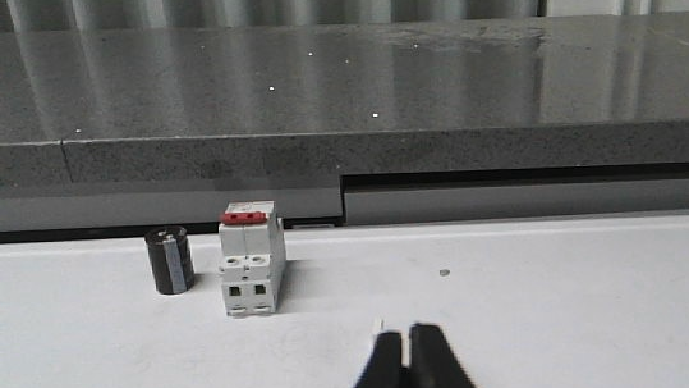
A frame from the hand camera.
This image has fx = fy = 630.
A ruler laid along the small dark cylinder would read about 5 cm.
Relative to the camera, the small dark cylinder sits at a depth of 48 cm.
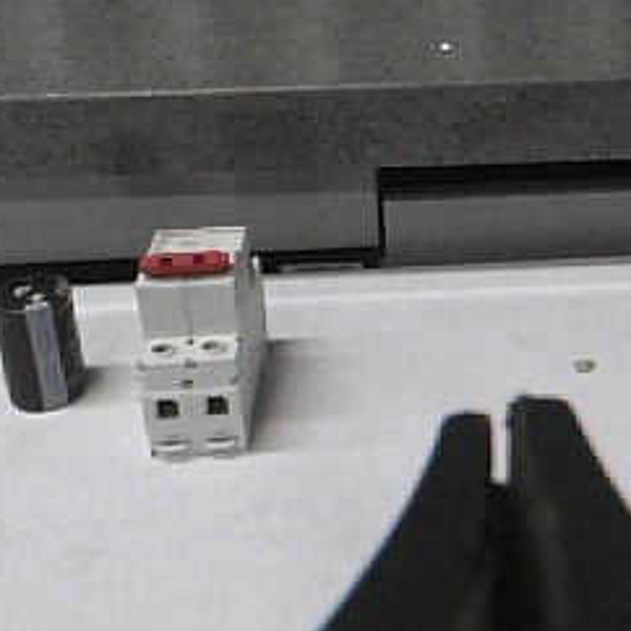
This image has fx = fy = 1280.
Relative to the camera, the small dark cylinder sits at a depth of 49 cm.
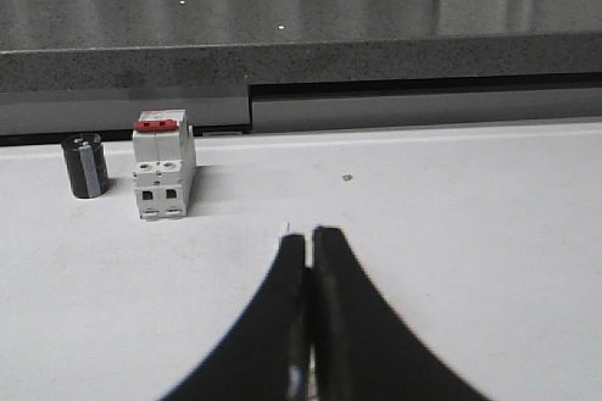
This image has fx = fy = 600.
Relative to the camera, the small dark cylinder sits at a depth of 47 cm.
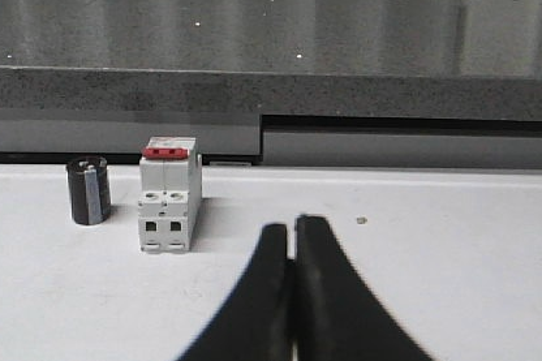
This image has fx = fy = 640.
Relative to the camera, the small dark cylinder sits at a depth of 48 cm.
